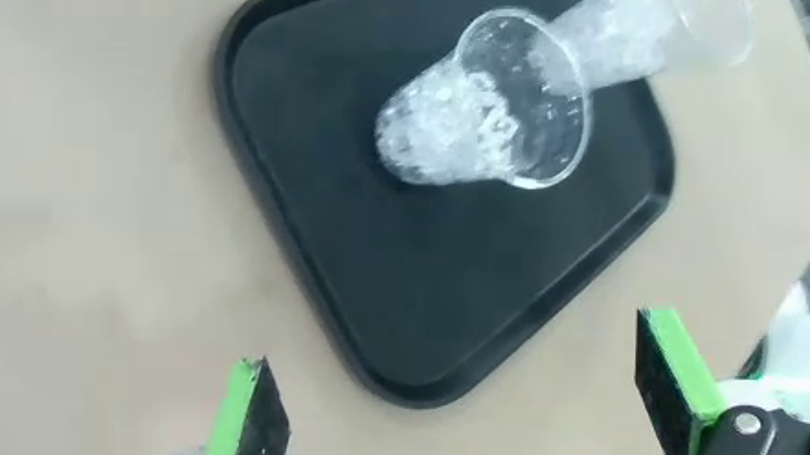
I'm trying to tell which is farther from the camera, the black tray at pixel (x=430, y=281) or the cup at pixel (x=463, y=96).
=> The black tray.
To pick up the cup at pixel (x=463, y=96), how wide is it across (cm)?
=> 11.0 cm.
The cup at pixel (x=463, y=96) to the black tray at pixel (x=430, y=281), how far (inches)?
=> 5.6 in.
